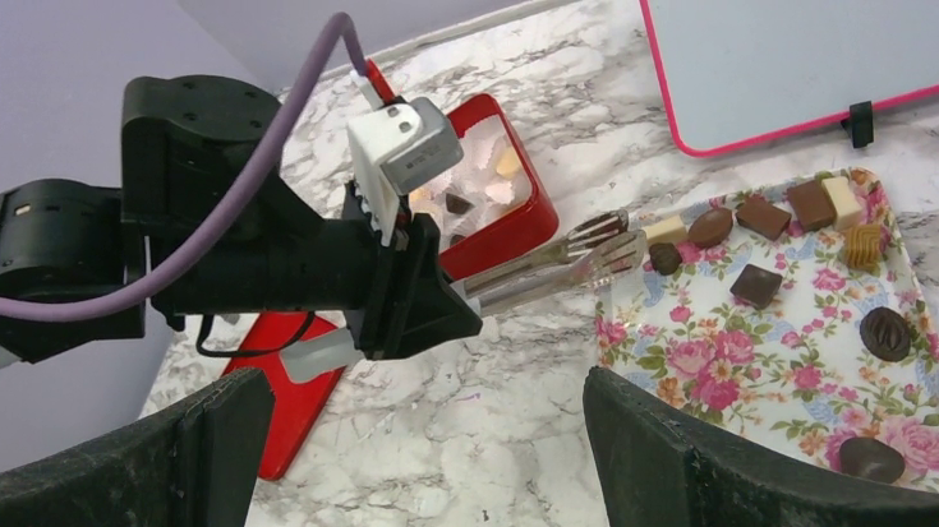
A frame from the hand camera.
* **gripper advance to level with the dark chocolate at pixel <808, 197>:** 25 cm
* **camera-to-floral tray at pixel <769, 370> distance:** 39 cm
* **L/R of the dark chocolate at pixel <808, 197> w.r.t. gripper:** Right
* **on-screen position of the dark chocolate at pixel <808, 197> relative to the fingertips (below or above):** Above
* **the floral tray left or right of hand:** Right
